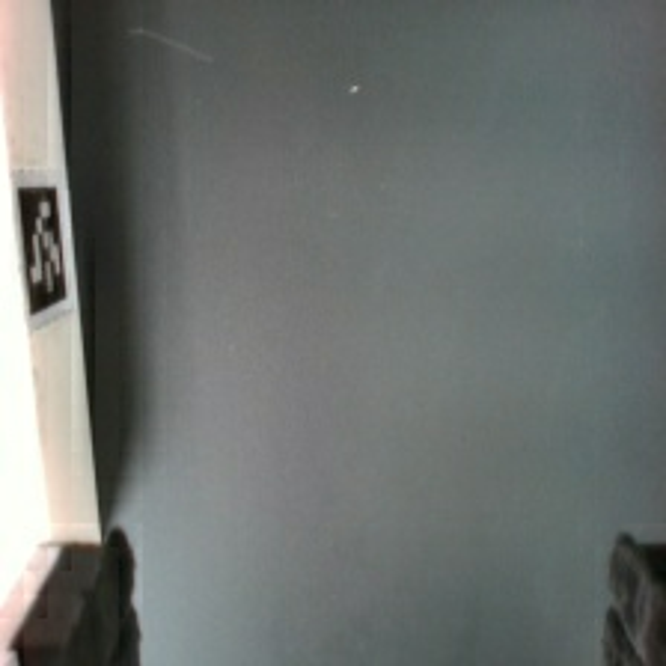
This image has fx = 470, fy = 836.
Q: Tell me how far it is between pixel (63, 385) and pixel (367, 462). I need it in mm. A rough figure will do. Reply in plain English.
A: About 98 mm apart.
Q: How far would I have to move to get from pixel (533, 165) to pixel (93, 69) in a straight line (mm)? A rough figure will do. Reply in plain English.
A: About 145 mm apart.
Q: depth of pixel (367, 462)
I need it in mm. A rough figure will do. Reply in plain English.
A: Estimated at 166 mm.
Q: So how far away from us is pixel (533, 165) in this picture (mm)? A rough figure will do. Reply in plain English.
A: The camera is 159 mm from pixel (533, 165).
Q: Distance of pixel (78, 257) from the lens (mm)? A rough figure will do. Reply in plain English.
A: About 155 mm.
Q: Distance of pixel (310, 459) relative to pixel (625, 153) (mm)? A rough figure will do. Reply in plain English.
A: ~123 mm
